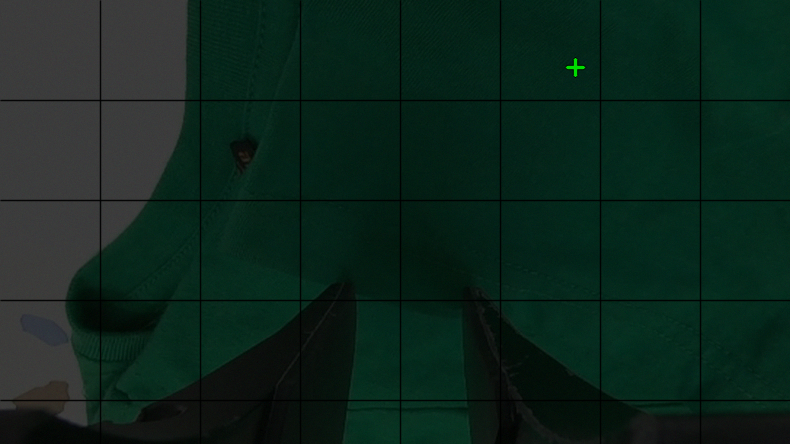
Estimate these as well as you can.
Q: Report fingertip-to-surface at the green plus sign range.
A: approximately 7.0 cm
